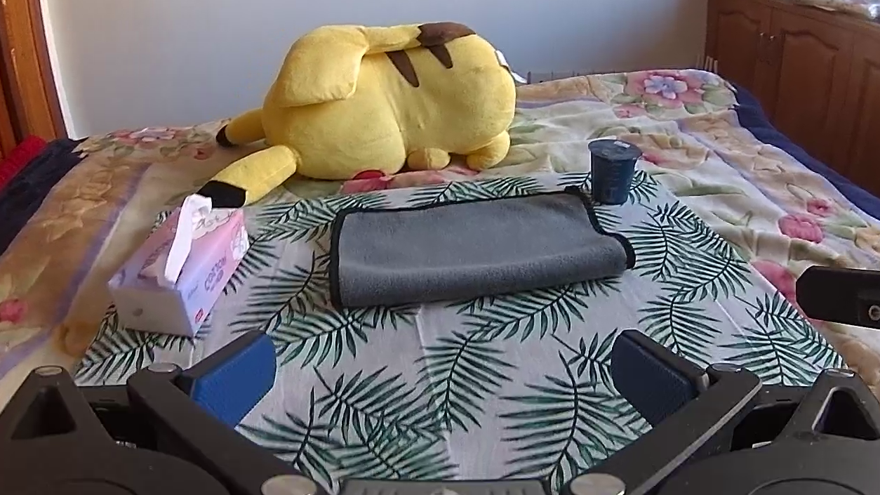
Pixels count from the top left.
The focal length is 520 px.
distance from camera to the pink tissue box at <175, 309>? about 0.414 meters
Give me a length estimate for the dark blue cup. about 0.083 meters
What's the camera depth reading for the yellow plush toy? about 0.722 meters
